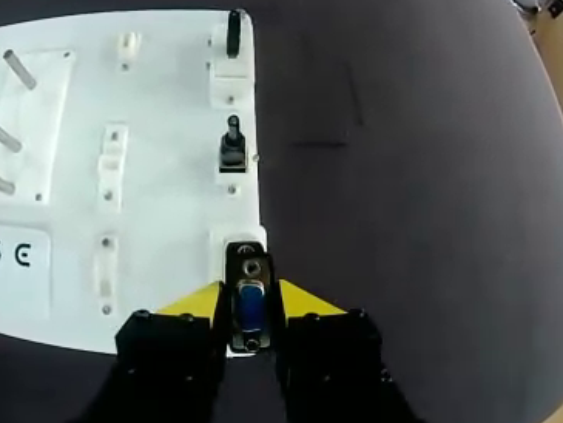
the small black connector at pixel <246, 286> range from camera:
4.5 in.
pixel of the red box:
No red box in this image.
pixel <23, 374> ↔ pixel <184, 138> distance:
8.2 in.
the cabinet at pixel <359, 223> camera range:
Not found.
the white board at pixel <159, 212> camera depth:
7.5 in.
